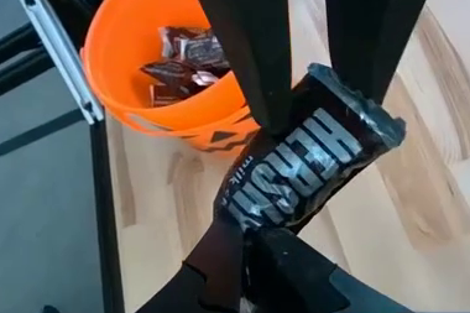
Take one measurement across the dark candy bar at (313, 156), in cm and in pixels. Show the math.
Real span ≈ 4.0 cm
Opposite edges: (257, 229), (361, 96)
Span in pixels = √((361 − 257)² + (229 − 96)²) = 169 px
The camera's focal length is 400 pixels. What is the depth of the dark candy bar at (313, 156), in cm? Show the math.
Distance from the camera = focal length × real span / span in pixels = 400 × 4.0 / 169 = 9.5 cm
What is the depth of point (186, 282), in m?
0.07
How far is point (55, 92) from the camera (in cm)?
182.7
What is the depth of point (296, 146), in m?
0.10
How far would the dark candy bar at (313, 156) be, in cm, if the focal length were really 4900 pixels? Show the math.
Distance from the camera = focal length × real span / span in pixels = 4900 × 4.0 / 169 = 116.0 cm
